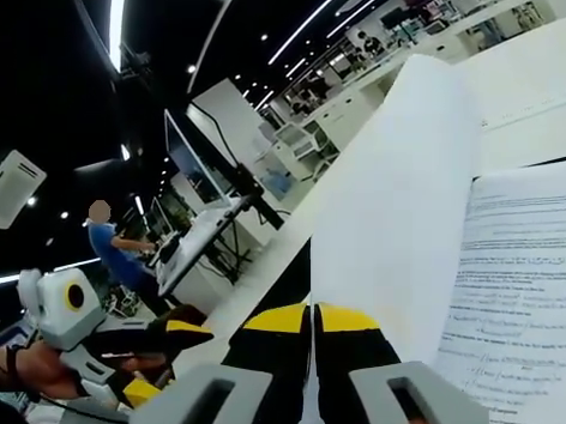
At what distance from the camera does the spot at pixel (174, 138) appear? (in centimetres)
Somewhere near 53.3 cm.
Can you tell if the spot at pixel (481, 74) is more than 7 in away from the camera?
Yes.
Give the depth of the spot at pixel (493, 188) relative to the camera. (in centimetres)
Roughly 19.7 cm.
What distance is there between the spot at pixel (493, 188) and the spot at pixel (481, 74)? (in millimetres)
I'd say 488 mm.
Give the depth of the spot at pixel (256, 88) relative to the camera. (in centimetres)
It's roughly 508.7 cm from the lens.
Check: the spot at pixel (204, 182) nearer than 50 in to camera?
Yes.
